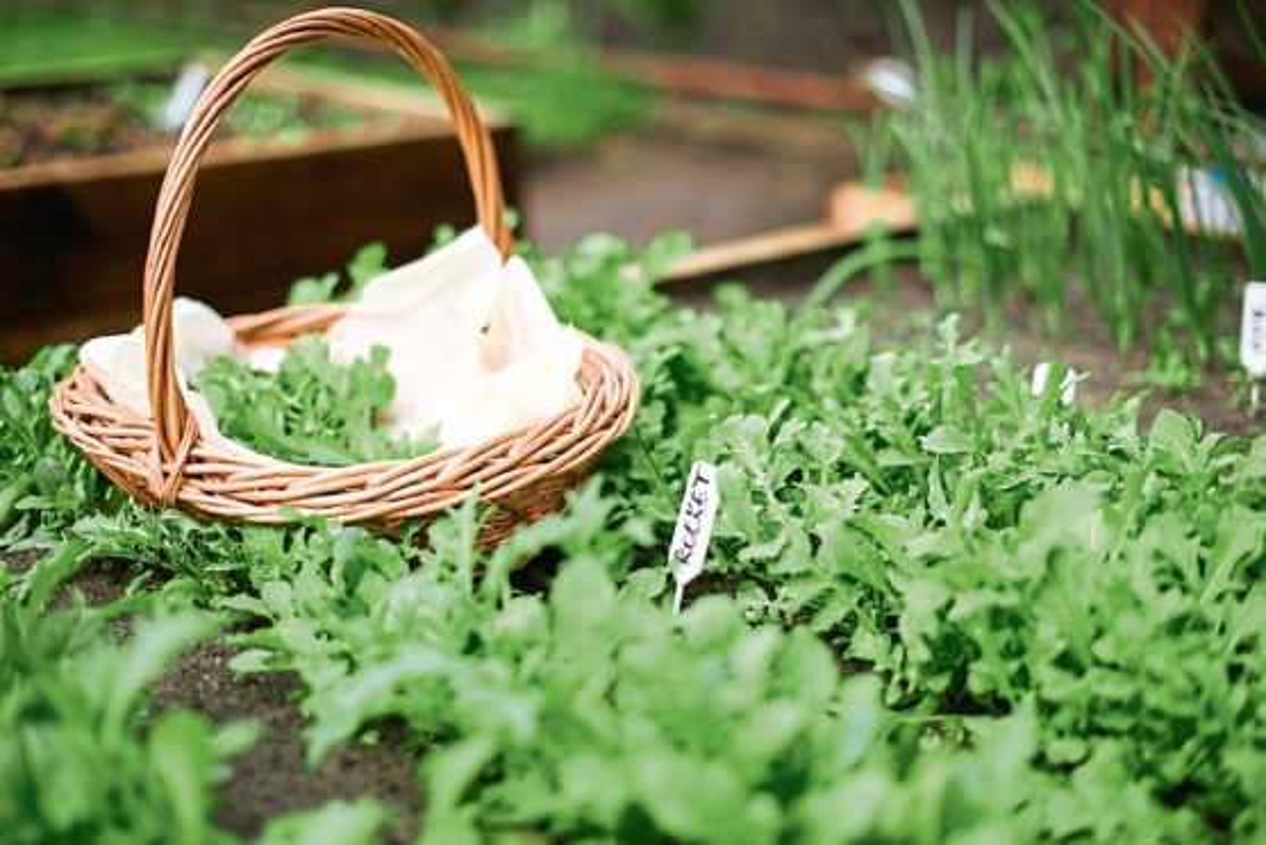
How wide do my fingers need to spread to hold the white plant marker at (694, 528)? (Unit: centimetres) Tell me briefly.

roughly 1.9 cm

Give me the range from the camera to the wicker basket at (364, 487). (Unit: centimetres) Tell me briefly.

Depth: 102.3 cm.

What distance is there between the wicker basket at (364, 487) and the white plant marker at (694, 528)? (Unit: centimetres) Tell me briefly.

approx 19.5 cm

Estimate the camera's range to the white plant marker at (694, 528). (Unit: centimetres) Tell me briefly.

Somewhere near 101.4 cm.

How far off is the basket rim at (351, 482) from the white fabric liner at (426, 332)? (Unit: centimetres) Answer in a sentence.

It comes to 28.8 cm.

Length of the basket rim (longest side)? (Unit: centimetres) Tell me briefly.

About 33.2 cm.

